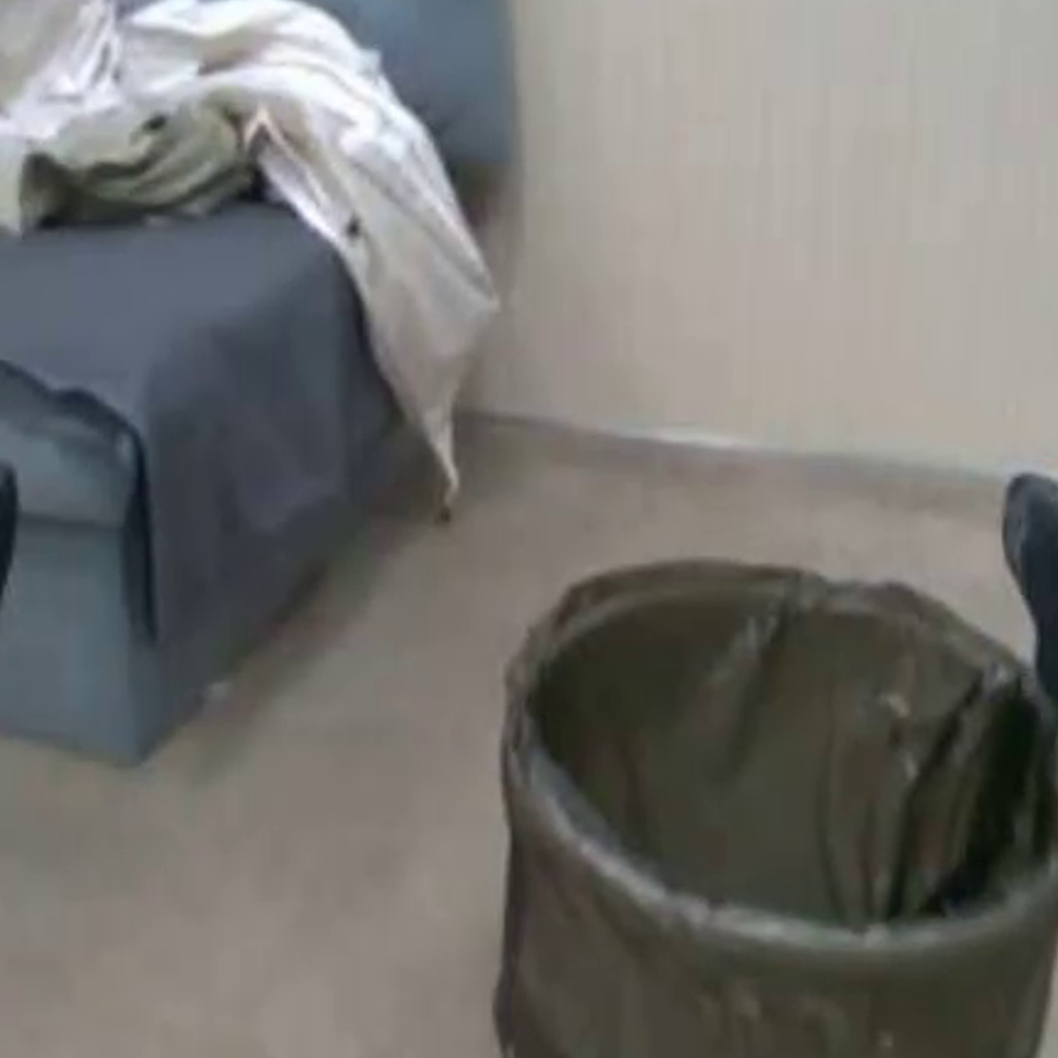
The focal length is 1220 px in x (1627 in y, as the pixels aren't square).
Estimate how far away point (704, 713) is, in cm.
66.0
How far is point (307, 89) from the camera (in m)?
1.27
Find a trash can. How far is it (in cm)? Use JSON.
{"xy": [804, 819], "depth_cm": 66.0}
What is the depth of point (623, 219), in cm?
150.5
